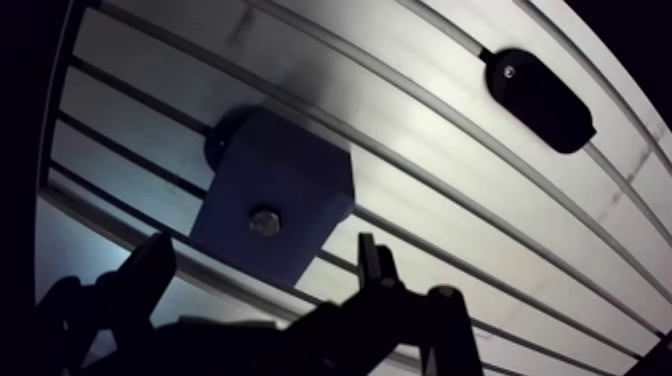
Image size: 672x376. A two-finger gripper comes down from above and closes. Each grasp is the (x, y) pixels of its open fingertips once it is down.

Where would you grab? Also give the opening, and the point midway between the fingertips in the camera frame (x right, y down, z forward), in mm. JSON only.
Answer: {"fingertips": [[513, 138], [565, 66]], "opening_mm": 72, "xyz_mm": [155, -72, 249]}

